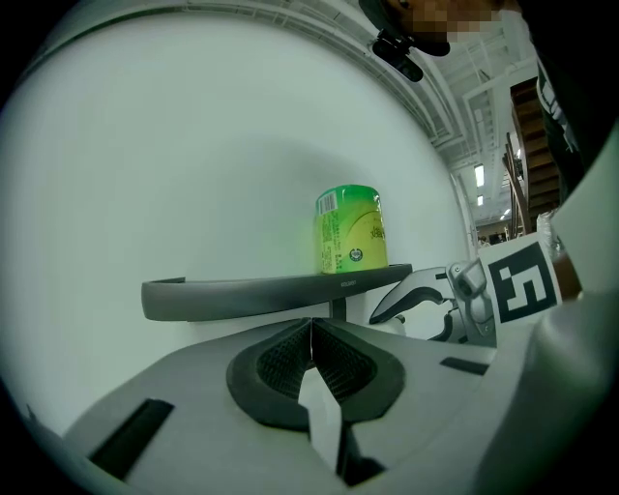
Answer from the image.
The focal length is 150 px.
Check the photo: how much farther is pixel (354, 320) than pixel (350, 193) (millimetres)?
Roughly 80 millimeters.
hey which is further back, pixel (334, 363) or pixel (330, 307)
It would be pixel (330, 307).
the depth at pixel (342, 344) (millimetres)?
Looks like 70 millimeters.
